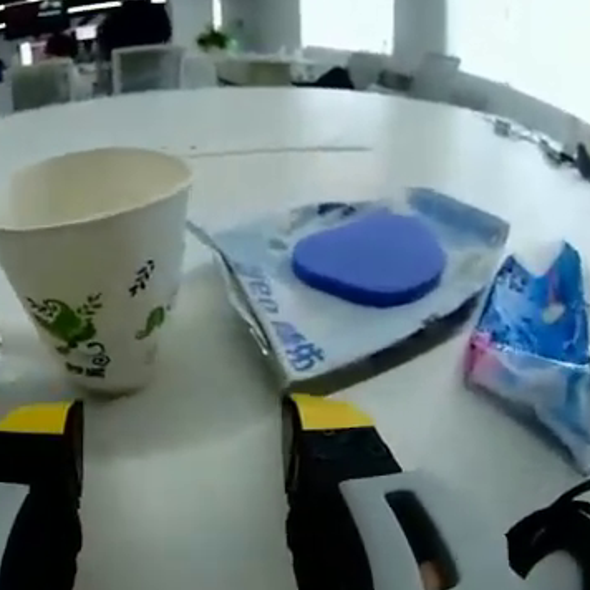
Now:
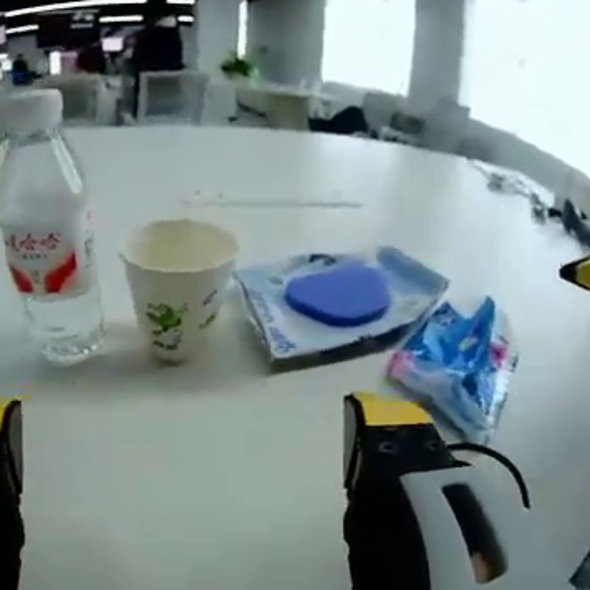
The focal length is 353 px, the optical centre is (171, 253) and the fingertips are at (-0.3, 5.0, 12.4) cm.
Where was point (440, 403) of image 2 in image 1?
[545, 413]
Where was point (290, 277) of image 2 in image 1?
[297, 238]
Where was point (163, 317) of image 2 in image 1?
[60, 323]
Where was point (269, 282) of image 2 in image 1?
[268, 247]
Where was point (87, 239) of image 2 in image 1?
out of view
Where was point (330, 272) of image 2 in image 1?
[352, 226]
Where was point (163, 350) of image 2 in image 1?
[84, 378]
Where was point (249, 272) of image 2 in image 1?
[234, 235]
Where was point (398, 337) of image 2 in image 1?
[467, 314]
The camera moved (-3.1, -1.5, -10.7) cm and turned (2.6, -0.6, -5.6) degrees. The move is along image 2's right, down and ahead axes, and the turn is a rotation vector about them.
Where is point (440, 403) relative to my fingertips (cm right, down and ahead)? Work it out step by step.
Match in image 1: (545, 413)
Lens distortion: too large to triangulate
Depth ≈ 17.0 cm
Right of the camera ≈ 18.2 cm
Down from the camera ≈ 10.1 cm
Offset = (right, down, depth) - fingertips = (18.2, 10.1, 17.0) - (-0.3, 5.0, 12.4) = (18.5, 5.1, 4.6) cm
Between the fingers? no
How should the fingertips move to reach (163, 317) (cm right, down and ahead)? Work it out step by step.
Match in image 1: (60, 323)
Lens distortion: small
Corrected for the turn = (60, 323) rotated by (-2.6, 0.6, 5.6) degrees = (56, 328)
Disparity in x = 56 - 163 = -107 px
Pixels from centre = 56 - 171 = -115 px
Depth = (focal length × move right - pixels from centre × move ahead) / disparity = (353 × (-3.1) - (-115) × (-10.7)) / (-107) = (-1094.3 - 1230.5) / (-107) = -2324.8 / (-107) = 21.7 cm
Right of the camera = (x - centre x) × depth / focal length = (163 - 171) × 21.7 / 353 = -0.5 cm
Down from the camera = (y - centre y) × depth / focal length = (317 - 253) × 21.7 / 353 = 3.9 cm
Offset = (right, down, depth) - fingertips = (-0.5, 3.9, 21.7) - (-0.3, 5.0, 12.4) = (-0.2, -1.1, 9.3) cm
Between the fingers? no
